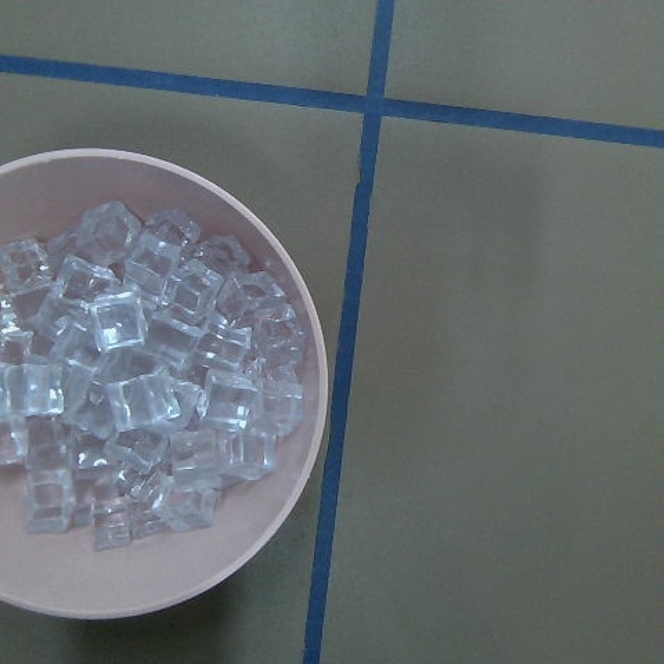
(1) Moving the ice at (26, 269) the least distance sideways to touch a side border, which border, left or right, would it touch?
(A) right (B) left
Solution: B
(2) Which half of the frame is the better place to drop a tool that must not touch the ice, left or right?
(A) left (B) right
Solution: B
